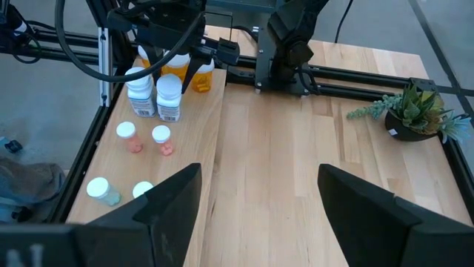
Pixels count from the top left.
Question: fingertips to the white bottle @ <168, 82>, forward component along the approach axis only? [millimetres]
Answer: 279

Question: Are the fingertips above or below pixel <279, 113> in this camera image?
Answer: below

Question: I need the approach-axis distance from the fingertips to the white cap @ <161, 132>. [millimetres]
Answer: 238

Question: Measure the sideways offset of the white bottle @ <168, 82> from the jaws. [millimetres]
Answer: 117 to the left

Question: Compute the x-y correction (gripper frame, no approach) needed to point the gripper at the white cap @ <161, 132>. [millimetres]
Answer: 123 to the left / 72 down

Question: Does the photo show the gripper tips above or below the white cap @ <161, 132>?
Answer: below

